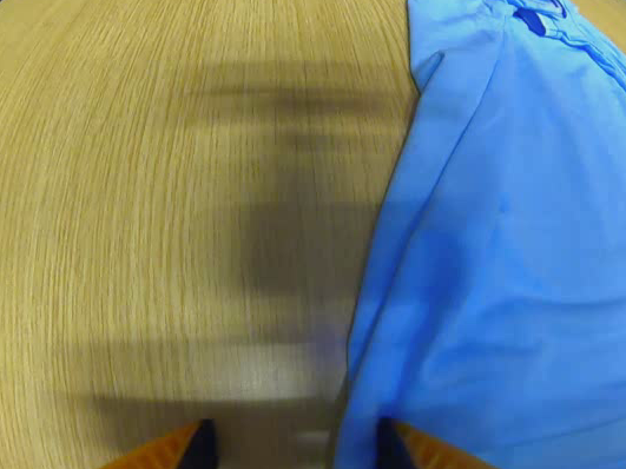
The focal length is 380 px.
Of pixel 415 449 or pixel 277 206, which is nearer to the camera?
pixel 415 449

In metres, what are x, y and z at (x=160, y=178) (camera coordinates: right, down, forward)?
(-0.071, -0.032, 0.166)

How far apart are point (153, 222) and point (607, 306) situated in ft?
0.774

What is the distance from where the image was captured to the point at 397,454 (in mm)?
110

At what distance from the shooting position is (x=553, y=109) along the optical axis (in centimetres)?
19.1

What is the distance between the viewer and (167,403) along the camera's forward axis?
13.7 centimetres

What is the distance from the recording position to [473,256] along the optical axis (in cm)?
15.3

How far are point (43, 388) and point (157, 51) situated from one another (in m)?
0.226

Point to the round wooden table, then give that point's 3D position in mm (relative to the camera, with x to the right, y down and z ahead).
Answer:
(109, 206), at (-96, -18, 160)

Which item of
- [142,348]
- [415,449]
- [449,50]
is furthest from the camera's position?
[449,50]

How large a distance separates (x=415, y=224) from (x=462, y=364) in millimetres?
73

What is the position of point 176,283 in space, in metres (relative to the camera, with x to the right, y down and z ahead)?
(-0.058, 0.023, 0.151)

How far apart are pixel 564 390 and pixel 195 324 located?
180 millimetres

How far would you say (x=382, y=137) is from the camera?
7.11 inches

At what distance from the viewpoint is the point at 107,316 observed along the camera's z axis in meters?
0.144

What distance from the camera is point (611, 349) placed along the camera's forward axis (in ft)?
0.482

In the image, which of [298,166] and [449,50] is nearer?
[298,166]

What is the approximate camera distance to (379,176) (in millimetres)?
173

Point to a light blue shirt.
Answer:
[545, 242]
